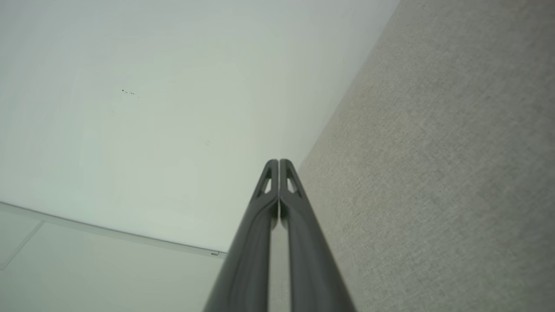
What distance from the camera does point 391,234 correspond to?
0.186m

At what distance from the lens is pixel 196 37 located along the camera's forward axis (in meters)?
0.514

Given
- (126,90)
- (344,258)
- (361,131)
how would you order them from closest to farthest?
1. (344,258)
2. (361,131)
3. (126,90)

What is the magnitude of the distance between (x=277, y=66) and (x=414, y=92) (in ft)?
1.314

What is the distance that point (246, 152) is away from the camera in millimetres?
703

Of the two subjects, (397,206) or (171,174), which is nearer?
(397,206)

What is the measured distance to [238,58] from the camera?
539 millimetres

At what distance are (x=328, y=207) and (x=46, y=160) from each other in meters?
0.988

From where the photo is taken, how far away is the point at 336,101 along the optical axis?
59.5cm

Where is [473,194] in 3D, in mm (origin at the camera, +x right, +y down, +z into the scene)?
(131, 27, 136)

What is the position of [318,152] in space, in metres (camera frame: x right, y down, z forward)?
(0.079, -0.003, 0.402)

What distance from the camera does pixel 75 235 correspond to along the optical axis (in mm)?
795

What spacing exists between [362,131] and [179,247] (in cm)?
99.0

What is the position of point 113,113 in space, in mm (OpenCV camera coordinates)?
(-486, -121, 624)

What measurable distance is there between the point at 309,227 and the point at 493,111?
16.2cm

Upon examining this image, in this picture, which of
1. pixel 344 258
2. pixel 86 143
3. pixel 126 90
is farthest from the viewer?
pixel 86 143

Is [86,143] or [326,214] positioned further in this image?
[86,143]

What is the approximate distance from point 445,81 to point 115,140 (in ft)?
2.732

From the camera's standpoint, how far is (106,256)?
0.787 meters

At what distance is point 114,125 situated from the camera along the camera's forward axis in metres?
0.650

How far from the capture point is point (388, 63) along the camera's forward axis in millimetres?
272

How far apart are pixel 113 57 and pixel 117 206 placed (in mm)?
608

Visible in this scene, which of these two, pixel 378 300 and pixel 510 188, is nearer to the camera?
pixel 510 188
